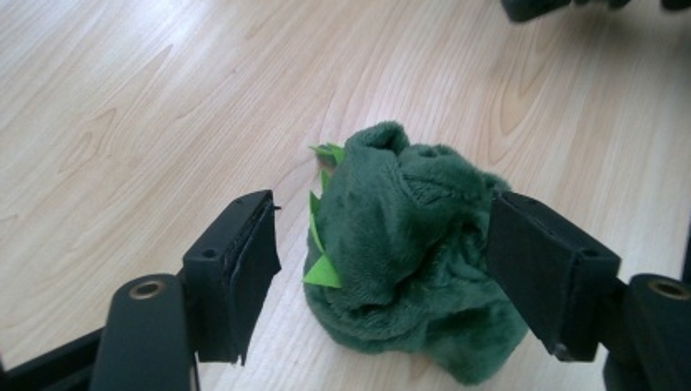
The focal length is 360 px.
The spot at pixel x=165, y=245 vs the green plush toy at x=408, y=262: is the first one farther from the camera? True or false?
true

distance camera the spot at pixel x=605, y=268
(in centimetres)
Approximately 6.7 centimetres.

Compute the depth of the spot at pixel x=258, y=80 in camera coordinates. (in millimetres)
Estimated at 286 millimetres.

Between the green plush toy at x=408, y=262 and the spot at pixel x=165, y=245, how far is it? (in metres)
About 0.172 metres.

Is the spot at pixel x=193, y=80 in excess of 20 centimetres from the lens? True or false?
true

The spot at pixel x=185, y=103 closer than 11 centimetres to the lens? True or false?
false

